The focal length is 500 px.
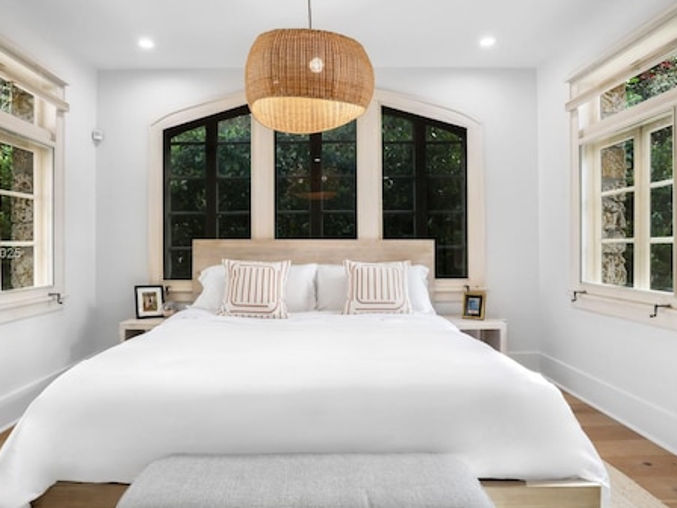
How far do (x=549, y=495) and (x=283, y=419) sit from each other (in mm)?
895

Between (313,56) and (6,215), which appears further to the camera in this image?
(6,215)

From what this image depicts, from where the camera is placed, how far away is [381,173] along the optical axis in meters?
4.11

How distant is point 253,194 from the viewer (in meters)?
4.03

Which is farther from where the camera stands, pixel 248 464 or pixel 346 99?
pixel 346 99

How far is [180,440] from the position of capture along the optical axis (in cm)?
159

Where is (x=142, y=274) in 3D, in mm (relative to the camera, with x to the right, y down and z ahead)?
(-1609, 168, 3986)

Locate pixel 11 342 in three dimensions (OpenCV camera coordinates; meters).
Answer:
(-1.98, 0.54, 2.89)

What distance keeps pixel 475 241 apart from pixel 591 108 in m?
1.25

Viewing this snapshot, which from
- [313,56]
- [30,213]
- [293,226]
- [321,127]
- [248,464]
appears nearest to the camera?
[248,464]

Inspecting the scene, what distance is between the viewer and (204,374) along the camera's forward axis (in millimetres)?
1781

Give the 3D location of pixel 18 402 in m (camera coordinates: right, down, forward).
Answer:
(-1.96, 0.91, 2.93)

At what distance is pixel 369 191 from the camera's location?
160 inches

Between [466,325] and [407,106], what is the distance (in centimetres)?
182

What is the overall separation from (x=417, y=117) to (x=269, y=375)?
9.82ft

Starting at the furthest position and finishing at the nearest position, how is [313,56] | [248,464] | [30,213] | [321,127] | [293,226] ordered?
[293,226]
[30,213]
[321,127]
[313,56]
[248,464]

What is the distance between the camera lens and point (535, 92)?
4170 millimetres

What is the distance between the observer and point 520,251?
164 inches

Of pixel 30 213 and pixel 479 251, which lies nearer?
pixel 30 213

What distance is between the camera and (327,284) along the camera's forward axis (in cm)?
356

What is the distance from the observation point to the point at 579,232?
11.7ft

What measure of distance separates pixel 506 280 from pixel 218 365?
2.92m

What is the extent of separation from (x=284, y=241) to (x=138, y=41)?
1804 millimetres
